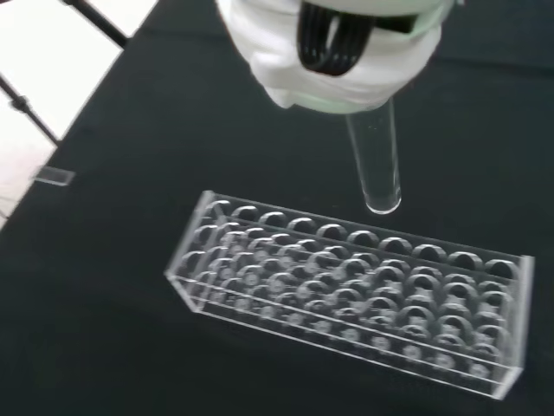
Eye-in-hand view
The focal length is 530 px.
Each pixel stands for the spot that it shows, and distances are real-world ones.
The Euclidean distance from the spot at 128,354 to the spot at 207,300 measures 7.9cm.
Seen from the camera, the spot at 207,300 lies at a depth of 46.6cm.
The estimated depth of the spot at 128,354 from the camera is 44.9cm.
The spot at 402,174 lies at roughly 51.7cm from the camera.
